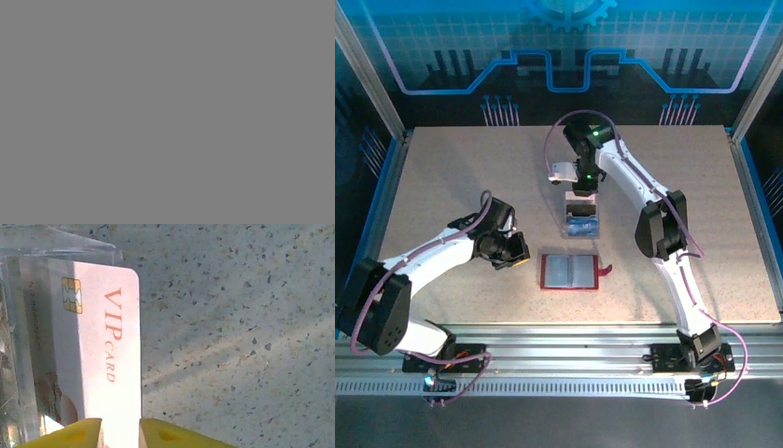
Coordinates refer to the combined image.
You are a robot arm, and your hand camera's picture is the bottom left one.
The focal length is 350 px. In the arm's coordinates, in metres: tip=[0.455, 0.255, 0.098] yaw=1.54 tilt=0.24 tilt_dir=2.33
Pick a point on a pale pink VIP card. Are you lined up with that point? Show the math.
Pale pink VIP card: pixel (107, 346)
Going straight down, the gripper lands at: (114, 408)
Offset right in the image ≈ -0.002 m
Offset up in the image ≈ 0.020 m
Image right, in the arm's axes = (cos(yaw), sin(yaw)) = (cos(1.54), sin(1.54)) = (0.031, 1.000)
Image up, in the arm's axes = (-sin(yaw), cos(yaw)) = (-1.000, 0.031)
Move = offset right × image right + offset up × image up = -0.002 × (0.031, 1.000) + 0.020 × (-1.000, 0.031) = (-0.020, -0.001) m
New position = tip + move = (0.455, 0.255) + (-0.020, -0.001) = (0.435, 0.254) m
Distance to move = √((-0.020)² + (-0.001)²) = 0.02002 m
Lined up (within 0.02 m)? 0.02002 ≥ 0.02, so no
